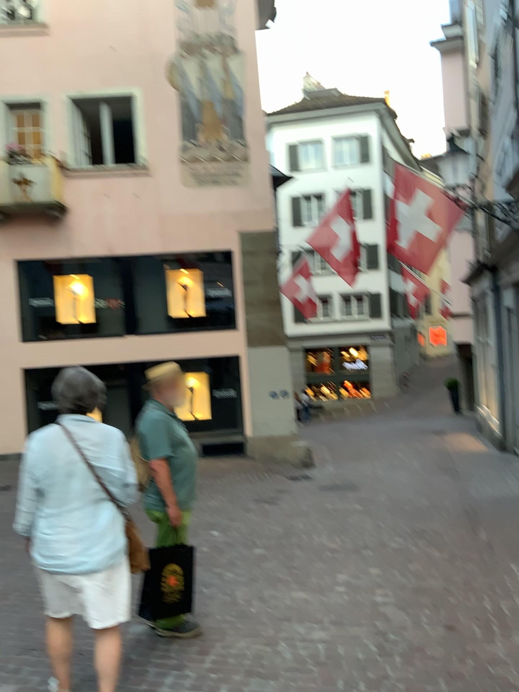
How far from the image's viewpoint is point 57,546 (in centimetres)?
258

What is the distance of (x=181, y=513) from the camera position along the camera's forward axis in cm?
370

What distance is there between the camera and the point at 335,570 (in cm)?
492

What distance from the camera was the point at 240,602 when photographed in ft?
14.1

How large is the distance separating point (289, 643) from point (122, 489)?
5.58 feet

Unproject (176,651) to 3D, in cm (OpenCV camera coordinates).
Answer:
(-50, 189, 348)

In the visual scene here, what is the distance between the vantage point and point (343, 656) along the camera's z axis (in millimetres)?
3391

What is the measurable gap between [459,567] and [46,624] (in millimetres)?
3490

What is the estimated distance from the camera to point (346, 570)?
4918mm

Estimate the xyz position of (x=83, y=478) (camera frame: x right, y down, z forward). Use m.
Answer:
(-0.78, 0.63, 2.59)

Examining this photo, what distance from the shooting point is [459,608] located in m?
4.11

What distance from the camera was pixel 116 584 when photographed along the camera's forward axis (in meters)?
2.66

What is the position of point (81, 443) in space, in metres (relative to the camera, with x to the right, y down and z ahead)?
(-0.81, 0.48, 2.62)

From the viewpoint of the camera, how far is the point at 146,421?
3.75 m
